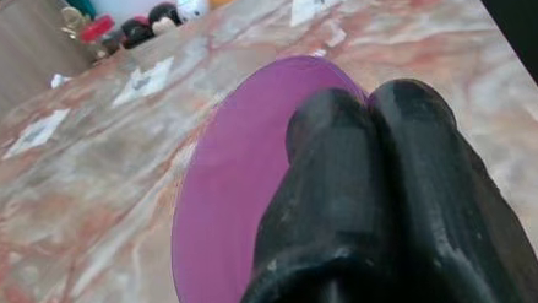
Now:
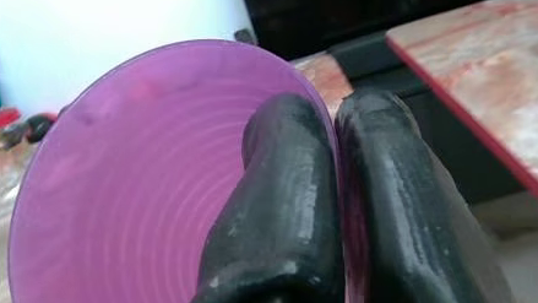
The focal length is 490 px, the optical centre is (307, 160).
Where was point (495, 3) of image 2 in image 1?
out of view
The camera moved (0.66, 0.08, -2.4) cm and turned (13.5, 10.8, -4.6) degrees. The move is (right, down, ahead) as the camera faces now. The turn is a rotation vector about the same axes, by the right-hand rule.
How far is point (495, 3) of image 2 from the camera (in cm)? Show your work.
Same point in image 1: out of view, so can't triangulate
Depth by eye ≈ 83.8 cm
